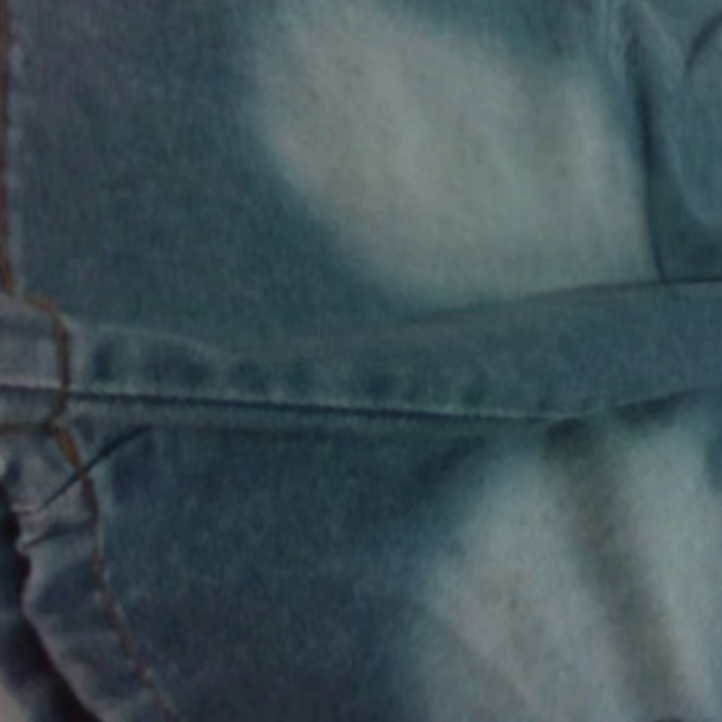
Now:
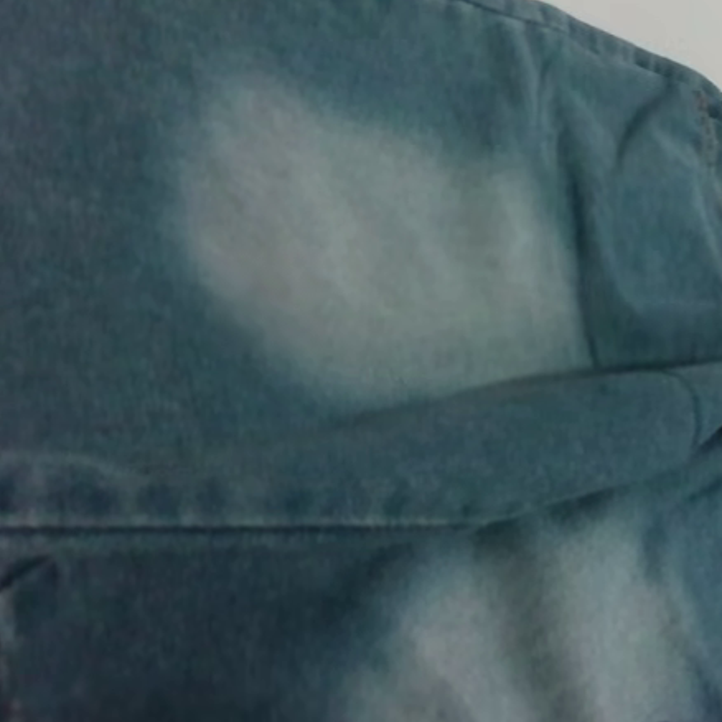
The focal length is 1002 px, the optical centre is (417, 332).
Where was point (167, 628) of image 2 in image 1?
[254, 506]
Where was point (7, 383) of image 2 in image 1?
[98, 261]
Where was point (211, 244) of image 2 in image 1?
[288, 137]
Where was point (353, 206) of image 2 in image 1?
[424, 107]
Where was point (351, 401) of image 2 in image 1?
[425, 299]
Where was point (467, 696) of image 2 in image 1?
[538, 590]
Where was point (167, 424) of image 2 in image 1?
[249, 311]
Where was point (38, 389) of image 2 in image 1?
[128, 270]
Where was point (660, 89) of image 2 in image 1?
out of view
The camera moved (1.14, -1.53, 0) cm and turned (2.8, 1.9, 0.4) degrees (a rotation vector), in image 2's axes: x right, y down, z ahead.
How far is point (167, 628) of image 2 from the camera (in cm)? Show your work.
Match in image 1: (254, 506)
Lens distortion: small
Without the rotation = (254, 506) rotated by (-2.8, -1.9, -0.4) degrees = (219, 559)
Shift in y = 559 - 628 = -69 px
Pixels from centre = 559 - 332 = 227 px
Depth = (focal length * move down - pixels from centre * move ahead) / shift = (1002 * (-1.53) - 227 * 0) / (-69) = (-1533.06 - 0) / (-69) = -1533.06 / (-69) = 22.2 cm
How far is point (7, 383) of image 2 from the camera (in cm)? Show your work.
Match in image 1: (98, 261)
Lens distortion: small
Without the rotation = (98, 261) rotated by (-2.8, -1.9, -0.4) degrees = (61, 312)
Shift in y = 312 - 383 = -71 px
Pixels from centre = 312 - 332 = -20 px
Depth = (focal length * move down - pixels from centre * move ahead) / shift = (1002 * (-1.53) - (-20) * 0) / (-71) = (-1533.06 - 0) / (-71) = -1533.06 / (-71) = 21.6 cm
